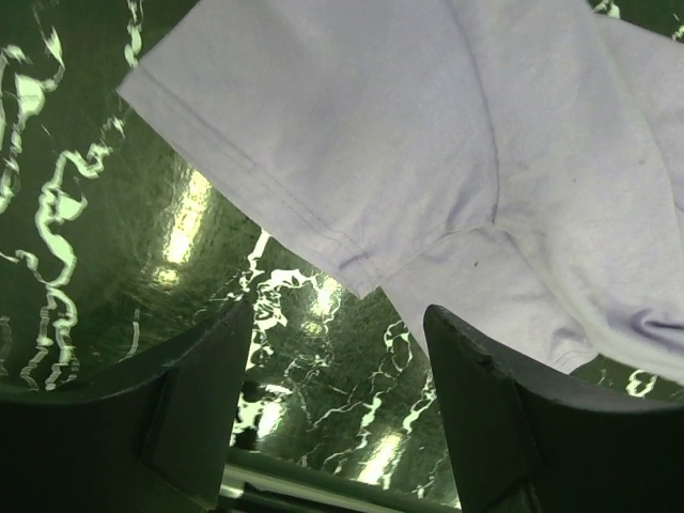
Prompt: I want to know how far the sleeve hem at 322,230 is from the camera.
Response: 25.7 cm

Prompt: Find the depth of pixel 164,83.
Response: 22.3 cm

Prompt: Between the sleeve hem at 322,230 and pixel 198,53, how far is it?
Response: 11.7 cm

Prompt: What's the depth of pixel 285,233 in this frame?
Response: 25.9 cm

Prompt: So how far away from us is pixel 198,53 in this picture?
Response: 21.9 cm

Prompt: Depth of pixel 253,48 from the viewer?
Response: 22.0 cm

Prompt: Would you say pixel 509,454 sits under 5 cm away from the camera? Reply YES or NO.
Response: NO

